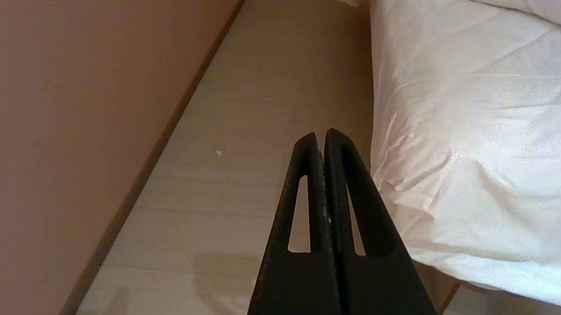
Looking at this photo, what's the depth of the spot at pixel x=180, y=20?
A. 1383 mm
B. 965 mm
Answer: A
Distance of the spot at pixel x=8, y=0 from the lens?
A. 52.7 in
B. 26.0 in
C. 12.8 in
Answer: B
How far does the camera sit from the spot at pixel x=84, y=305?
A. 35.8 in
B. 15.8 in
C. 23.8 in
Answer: A
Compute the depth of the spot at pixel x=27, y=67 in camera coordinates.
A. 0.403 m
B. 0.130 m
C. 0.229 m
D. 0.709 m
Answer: D
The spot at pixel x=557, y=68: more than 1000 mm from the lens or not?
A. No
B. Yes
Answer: A
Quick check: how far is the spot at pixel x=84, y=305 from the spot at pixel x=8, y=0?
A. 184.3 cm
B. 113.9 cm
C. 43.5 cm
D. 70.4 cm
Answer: D
